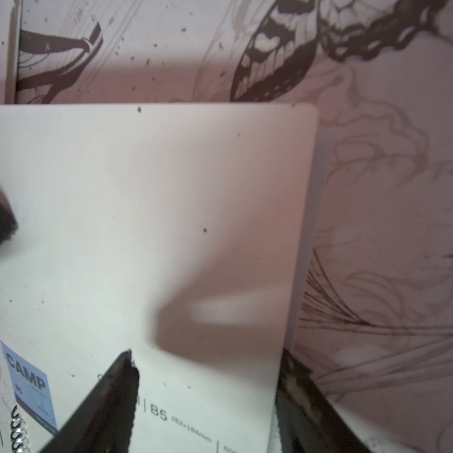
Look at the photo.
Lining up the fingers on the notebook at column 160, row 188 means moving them 2 cm to the left and 6 cm up.
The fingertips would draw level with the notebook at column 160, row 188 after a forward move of 2 cm.
